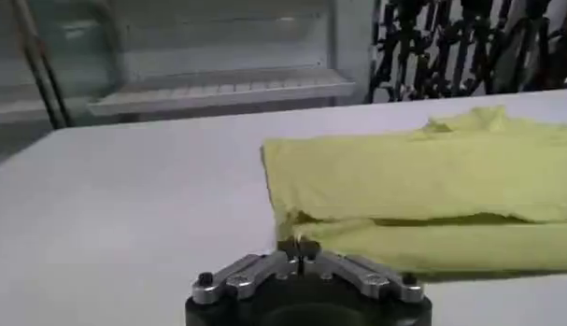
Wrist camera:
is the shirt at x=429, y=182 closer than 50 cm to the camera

yes

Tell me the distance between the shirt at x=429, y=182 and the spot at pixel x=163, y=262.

30.0 cm

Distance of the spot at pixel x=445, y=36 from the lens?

115.6 cm

